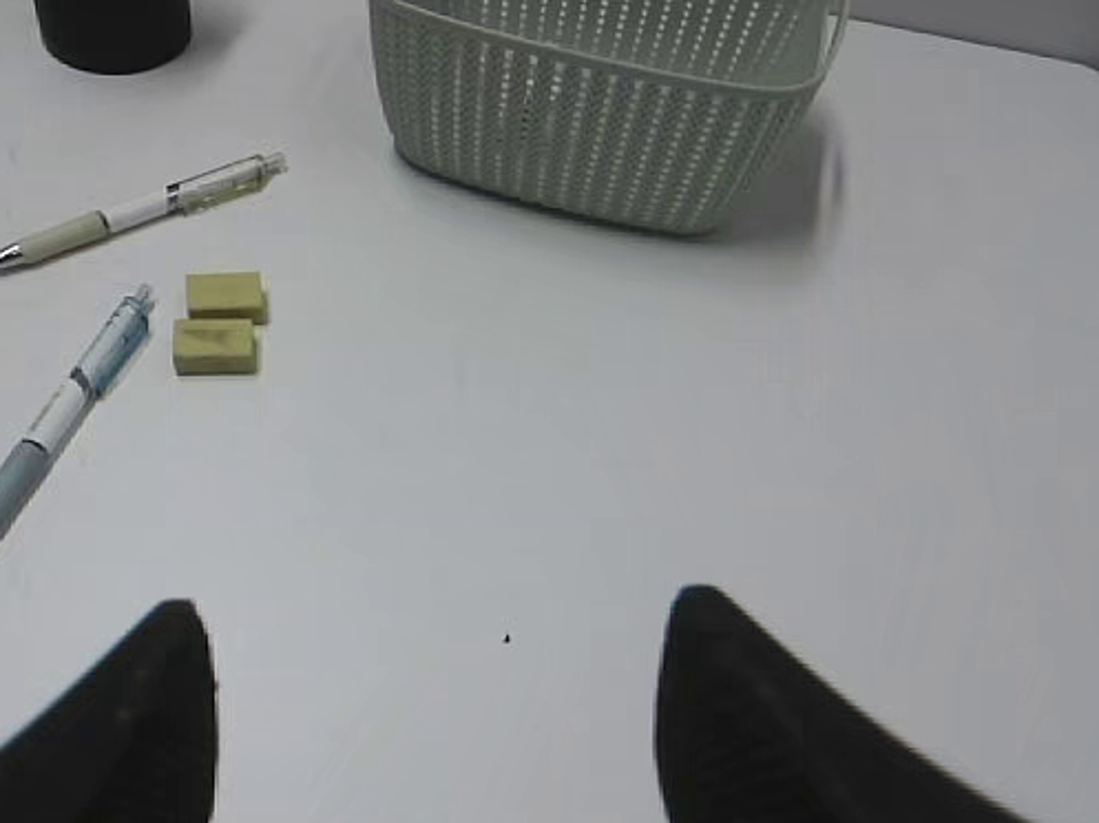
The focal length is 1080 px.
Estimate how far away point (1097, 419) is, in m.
0.458
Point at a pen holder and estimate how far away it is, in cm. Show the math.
Location: (111, 16)
Edges: (38, 18), (189, 18)
Size in the image = 189 - 38 = 151 px
Physical size: about 7.3 cm
Distance from the camera = focal length * physical size / size in the image = 1080 * 7.3 / 151 = 52.2 cm
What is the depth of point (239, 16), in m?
0.591
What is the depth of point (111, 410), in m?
0.421
